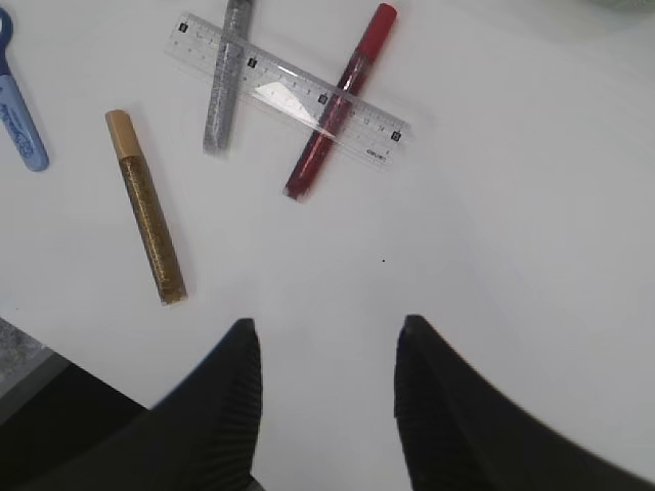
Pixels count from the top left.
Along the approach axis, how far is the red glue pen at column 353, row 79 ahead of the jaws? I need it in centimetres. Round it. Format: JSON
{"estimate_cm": 21}
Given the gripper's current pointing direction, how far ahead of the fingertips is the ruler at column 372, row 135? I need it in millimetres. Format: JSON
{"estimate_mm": 197}
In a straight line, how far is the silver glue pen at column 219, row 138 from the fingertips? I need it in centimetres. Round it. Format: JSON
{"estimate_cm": 22}
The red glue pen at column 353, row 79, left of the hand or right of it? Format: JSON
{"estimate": "right"}
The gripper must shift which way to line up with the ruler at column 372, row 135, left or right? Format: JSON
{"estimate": "right"}
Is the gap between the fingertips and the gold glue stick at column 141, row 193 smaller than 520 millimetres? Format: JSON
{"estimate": true}
